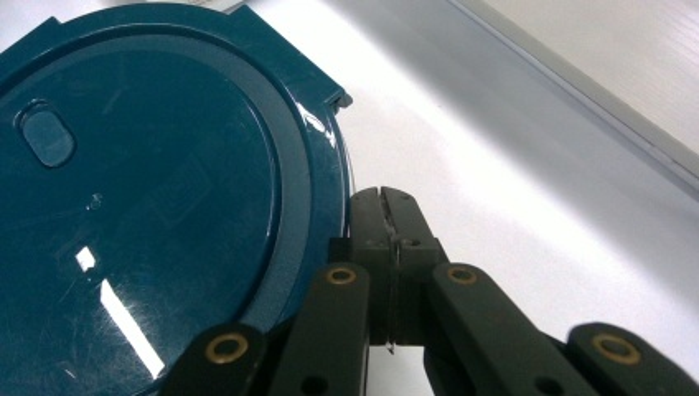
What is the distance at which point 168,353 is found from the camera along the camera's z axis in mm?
81

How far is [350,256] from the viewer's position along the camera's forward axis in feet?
0.261

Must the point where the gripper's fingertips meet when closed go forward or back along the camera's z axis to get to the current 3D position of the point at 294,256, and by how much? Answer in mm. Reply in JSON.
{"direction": "back", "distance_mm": 27}

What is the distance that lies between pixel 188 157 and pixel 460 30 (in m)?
0.161

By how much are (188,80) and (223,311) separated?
0.060 metres

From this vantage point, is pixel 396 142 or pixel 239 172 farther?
pixel 396 142

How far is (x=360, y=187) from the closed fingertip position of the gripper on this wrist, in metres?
0.060

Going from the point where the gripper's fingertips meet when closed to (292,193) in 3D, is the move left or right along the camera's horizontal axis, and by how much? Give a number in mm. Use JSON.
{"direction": "left", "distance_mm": 23}

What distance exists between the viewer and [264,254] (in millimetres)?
85

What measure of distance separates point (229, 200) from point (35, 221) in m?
0.049

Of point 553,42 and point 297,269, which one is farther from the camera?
point 553,42

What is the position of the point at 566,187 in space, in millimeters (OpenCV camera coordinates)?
(99, -5, 162)

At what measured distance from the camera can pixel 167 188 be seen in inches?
3.51

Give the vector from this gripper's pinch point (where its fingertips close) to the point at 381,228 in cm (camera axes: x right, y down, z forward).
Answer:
(-0.1, 0.1, -2.5)

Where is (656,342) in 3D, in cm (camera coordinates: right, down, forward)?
(12.3, 5.8, 14.2)

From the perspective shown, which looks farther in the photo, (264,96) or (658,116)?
(658,116)

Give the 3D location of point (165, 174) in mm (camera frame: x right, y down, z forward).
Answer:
(-46, -6, 90)

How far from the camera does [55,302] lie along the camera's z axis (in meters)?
0.084

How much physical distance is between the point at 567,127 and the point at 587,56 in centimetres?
3.2

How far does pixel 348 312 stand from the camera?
60 mm

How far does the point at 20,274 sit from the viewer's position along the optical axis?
86 mm

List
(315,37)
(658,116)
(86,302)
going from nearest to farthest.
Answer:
1. (86,302)
2. (658,116)
3. (315,37)

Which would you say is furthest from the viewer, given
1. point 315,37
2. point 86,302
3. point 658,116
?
point 315,37

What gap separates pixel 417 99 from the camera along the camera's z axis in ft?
0.594

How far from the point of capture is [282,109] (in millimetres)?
92

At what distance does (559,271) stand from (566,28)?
11.2cm
